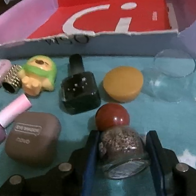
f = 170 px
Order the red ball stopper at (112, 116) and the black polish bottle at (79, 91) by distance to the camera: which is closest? red ball stopper
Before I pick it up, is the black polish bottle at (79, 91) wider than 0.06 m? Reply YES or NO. NO
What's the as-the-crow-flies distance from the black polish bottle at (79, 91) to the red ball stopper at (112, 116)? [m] 0.04
